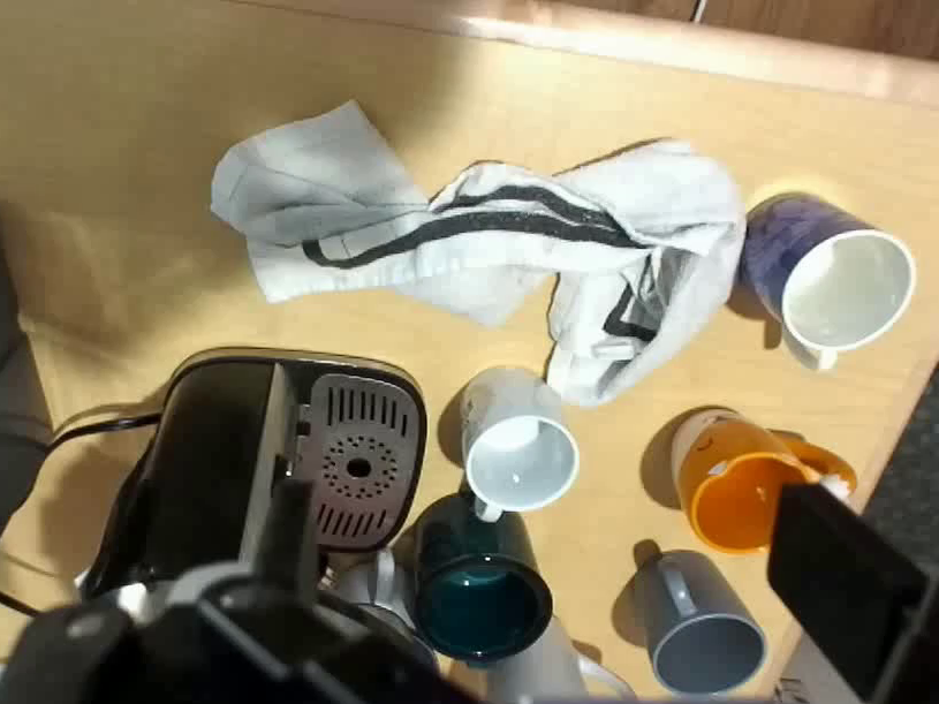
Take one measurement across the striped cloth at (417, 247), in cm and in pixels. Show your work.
Real size ≈ 33.5 cm
Edge pixels: (227, 225), (730, 284)
Apparent size = √((730 - 227)² + (284 - 225)²) = 506 px
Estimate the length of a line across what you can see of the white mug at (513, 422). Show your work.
Real size ≈ 10.5 cm
Edge pixels: (504, 367), (529, 510)
Apparent size = √((529 - 504)² + (510 - 367)²) = 145 px
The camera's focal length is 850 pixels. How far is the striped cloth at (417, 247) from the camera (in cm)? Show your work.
Distance = focal length × real size / apparent size = 850 × 33.5 / 506 = 56.3 cm
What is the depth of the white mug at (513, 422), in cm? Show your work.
Distance = focal length × real size / apparent size = 850 × 10.5 / 145 = 61.6 cm
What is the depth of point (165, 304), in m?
0.593
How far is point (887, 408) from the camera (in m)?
0.652
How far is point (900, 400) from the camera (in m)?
0.649
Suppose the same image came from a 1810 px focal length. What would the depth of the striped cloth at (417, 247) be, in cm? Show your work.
Distance = focal length × real size / apparent size = 1810 × 33.5 / 506 = 119.8 cm
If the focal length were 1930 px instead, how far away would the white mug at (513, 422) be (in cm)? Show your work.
Distance = focal length × real size / apparent size = 1930 × 10.5 / 145 = 139.8 cm
